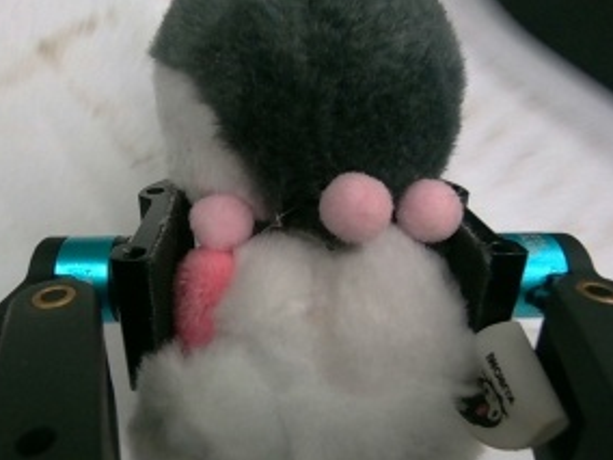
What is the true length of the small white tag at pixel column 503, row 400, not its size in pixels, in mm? 19 millimeters
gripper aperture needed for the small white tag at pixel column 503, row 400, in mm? 14 millimeters
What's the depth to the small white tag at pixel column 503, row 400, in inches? 2.8 inches
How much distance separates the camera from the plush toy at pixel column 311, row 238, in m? 0.091 meters
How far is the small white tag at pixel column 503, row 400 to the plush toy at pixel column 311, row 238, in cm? 4.2 centimeters
